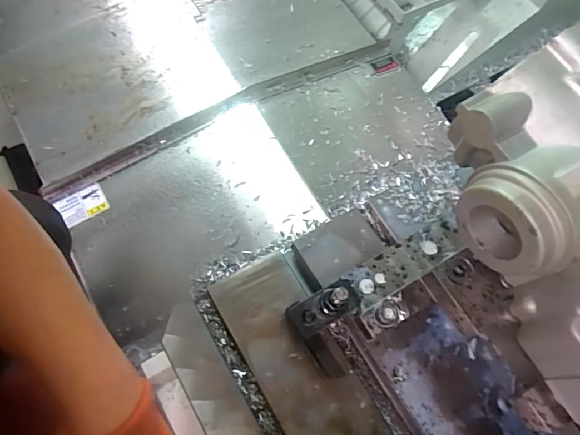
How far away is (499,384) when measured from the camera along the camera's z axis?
49.8 centimetres

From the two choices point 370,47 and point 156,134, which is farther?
point 370,47

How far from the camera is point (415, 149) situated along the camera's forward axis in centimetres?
83.7

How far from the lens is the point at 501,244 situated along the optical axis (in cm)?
32.4

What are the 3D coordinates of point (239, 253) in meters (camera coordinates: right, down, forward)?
(-0.083, 0.059, 0.703)

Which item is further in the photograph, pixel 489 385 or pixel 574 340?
pixel 489 385

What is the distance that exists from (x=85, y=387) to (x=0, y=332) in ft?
0.249

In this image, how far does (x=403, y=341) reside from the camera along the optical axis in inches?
19.78

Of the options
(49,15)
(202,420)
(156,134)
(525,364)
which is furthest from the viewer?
(49,15)

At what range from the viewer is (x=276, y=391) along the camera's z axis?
0.494m

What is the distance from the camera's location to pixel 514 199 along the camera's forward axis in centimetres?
28.1

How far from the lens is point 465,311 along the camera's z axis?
1.285ft

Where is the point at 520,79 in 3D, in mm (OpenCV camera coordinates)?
(161, -96, 308)

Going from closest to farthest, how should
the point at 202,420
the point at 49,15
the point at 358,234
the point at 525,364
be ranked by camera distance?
the point at 525,364 → the point at 202,420 → the point at 358,234 → the point at 49,15

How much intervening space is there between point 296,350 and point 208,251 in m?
0.261

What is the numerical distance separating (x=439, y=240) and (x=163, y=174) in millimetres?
470

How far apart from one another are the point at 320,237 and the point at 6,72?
2.359 feet

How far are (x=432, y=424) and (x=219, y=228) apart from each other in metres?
0.424

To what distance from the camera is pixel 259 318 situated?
0.521m

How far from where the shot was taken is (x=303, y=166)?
0.768m

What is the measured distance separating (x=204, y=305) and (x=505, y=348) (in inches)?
12.79

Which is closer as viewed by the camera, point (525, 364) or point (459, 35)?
point (525, 364)

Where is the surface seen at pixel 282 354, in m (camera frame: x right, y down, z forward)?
(-0.009, 0.161, 0.506)
